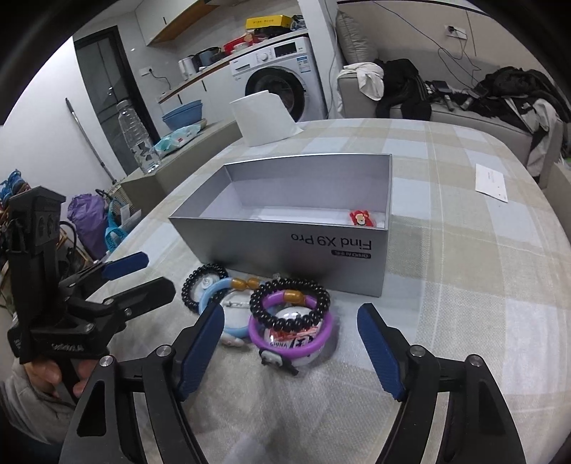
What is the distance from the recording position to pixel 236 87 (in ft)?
4.034

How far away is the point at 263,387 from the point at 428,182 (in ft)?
0.891

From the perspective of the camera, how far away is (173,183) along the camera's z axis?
1.514ft

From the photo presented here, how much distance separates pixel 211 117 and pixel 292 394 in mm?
2043

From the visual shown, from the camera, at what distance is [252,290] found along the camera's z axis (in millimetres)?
177

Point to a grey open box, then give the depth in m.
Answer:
[300,250], 0.138 m

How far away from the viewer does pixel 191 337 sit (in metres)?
0.078

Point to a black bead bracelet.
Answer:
[200, 282]

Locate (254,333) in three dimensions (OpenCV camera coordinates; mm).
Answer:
(-24, 55, 132)

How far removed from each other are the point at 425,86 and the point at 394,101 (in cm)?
32.0

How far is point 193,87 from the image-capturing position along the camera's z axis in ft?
4.627

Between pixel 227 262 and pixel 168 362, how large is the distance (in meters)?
0.135

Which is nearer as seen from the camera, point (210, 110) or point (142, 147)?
point (142, 147)

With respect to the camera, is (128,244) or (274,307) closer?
(274,307)

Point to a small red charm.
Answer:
[361,218]

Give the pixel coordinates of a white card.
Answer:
[491, 183]

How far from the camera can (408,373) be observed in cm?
6.1

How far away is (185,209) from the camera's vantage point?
0.195m

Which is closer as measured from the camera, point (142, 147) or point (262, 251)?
point (262, 251)

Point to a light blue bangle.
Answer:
[228, 307]

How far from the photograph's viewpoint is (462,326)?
10.9cm

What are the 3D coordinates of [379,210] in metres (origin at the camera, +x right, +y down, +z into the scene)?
(0.084, -0.035, 0.198)

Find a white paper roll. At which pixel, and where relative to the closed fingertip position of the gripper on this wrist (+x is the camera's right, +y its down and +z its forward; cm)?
(266, 118), offset (-5.7, -31.6, 28.7)
